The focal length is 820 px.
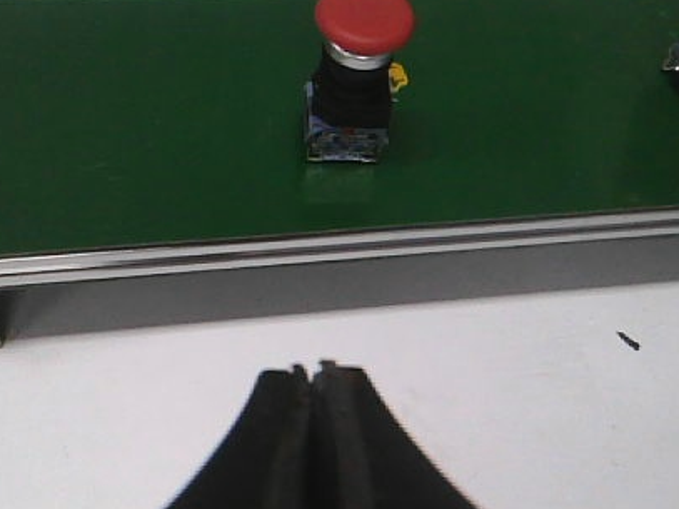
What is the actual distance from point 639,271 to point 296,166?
0.658 feet

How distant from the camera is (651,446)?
0.386 meters

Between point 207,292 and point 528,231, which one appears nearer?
point 528,231

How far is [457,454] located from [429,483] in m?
0.296

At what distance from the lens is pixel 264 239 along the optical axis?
1.099ft

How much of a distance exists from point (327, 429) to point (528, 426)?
0.299 m

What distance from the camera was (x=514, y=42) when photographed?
0.418m

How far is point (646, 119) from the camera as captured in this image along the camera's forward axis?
1.312ft

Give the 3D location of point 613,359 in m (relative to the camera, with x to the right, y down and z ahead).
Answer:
(0.133, 0.051, 0.408)

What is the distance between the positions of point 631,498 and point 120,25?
31.9cm

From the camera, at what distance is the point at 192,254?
0.331 m

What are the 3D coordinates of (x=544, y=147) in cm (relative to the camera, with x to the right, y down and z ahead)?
(9.5, -4.9, 38.2)

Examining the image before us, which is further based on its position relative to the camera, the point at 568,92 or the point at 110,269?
the point at 568,92

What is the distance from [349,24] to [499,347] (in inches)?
7.04

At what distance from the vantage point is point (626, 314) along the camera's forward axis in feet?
1.390

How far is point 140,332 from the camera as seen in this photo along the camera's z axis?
38.1cm

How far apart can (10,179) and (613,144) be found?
10.63 inches

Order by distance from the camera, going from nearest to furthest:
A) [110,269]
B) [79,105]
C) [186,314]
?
[110,269] → [79,105] → [186,314]

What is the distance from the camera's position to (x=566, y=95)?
402mm

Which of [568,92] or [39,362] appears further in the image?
[568,92]

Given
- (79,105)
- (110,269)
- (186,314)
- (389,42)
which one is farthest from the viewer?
(186,314)

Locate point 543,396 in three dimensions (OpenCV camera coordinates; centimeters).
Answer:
(9.6, 6.7, 39.2)

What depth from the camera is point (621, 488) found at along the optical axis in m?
0.373
